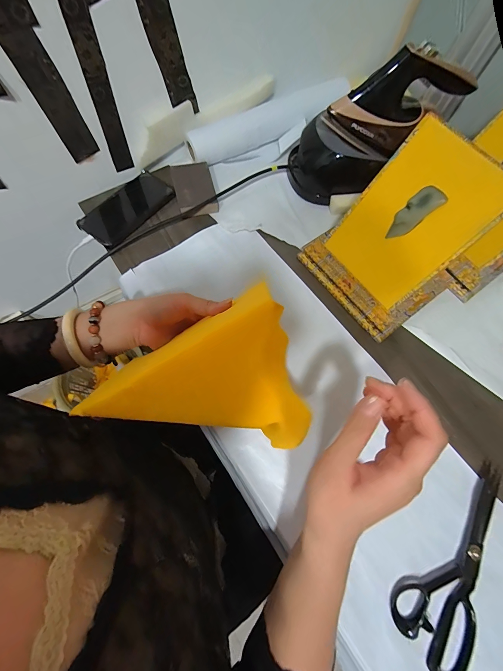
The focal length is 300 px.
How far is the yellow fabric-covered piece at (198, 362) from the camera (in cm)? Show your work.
Edges: (70, 412), (310, 412)
Physical span parallel to the image plane ~ 20.6 cm
Span in pixels = 310 - 70 = 240 px
Distance = focal length * physical span / span in pixels = 300 * 20.6 / 240 = 25.8 cm
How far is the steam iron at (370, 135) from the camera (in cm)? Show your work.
Edges: (296, 192), (444, 60)
Physical span parallel to the image plane ~ 32.9 cm
Span in pixels = sqrt((444 - 296)**2 + (192 - 60)**2) = 198 px
Distance = focal length * physical span / span in pixels = 300 * 32.9 / 198 = 49.8 cm
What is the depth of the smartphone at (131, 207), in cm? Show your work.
Edges: (92, 237), (164, 181)
Physical span parallel to the image plane ~ 16.3 cm
Span in pixels = sqrt((164 - 92)**2 + (237 - 181)**2) = 91 px
Distance = focal length * physical span / span in pixels = 300 * 16.3 / 91 = 53.7 cm
